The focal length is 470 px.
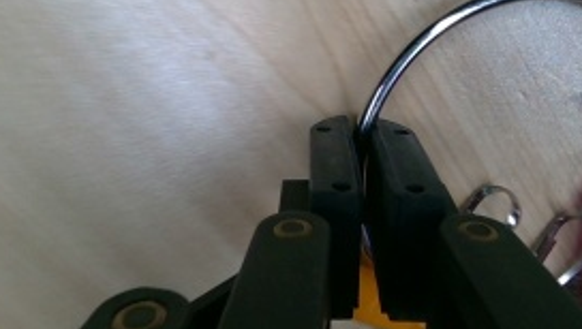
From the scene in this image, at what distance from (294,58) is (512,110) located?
0.173 feet

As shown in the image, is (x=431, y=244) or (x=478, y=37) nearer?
(x=431, y=244)

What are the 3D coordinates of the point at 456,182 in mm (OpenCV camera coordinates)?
(41, 4, 114)

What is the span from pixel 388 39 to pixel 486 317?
0.215ft

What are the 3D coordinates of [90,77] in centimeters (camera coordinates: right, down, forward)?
(-4.4, -1.9, 10.5)

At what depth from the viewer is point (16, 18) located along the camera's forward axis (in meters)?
0.10

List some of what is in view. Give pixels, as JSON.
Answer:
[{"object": "big metal key ring", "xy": [550, 3]}]

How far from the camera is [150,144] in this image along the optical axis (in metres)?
0.11

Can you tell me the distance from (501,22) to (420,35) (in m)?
0.02

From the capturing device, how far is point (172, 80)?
10.5 centimetres

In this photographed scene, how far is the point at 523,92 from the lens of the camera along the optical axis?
10.5cm

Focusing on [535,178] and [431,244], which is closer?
[431,244]

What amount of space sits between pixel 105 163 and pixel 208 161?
0.02 metres

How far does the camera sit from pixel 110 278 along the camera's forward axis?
0.13m

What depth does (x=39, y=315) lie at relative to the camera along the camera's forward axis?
0.432 feet

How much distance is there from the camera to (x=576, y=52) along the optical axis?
0.10 metres

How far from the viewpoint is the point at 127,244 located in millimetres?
122
